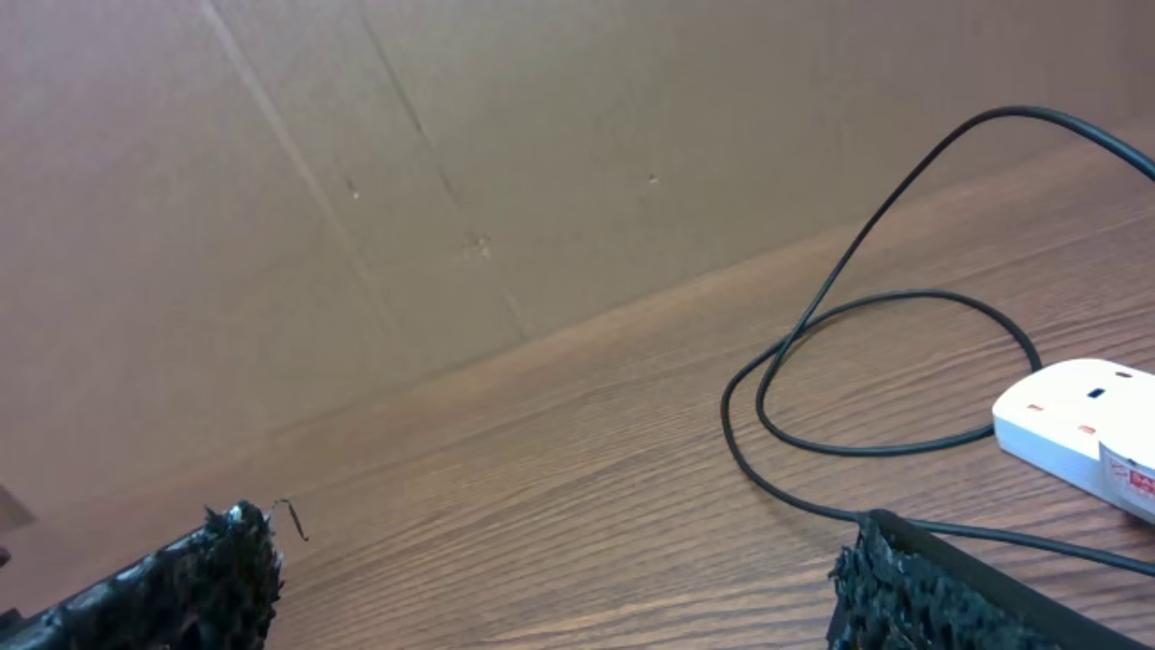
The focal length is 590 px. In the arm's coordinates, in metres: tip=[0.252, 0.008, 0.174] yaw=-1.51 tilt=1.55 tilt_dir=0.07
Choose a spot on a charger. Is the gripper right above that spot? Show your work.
Charger: at (1076, 408)
Where the gripper would land: below the image
Error right in the image ≈ 0.181 m
Error up in the image ≈ 0.153 m
Image right, in the arm's axes = (cos(yaw), sin(yaw)) = (cos(-1.51), sin(-1.51)) = (0.061, -0.998)
Image up, in the arm's axes = (-sin(yaw), cos(yaw)) = (0.998, 0.061)
Move = error right · image right + error up · image up = 0.181 · (0.061, -0.998) + 0.153 · (0.998, 0.061) = (0.164, -0.171) m
Goal = tip + move = (0.252, 0.008) + (0.164, -0.171) = (0.416, -0.163) m
Length of the move = √(0.164² + (-0.171)²) = 0.237 m
Lined up (within 0.02 m)? 0.237 ≥ 0.02, so no
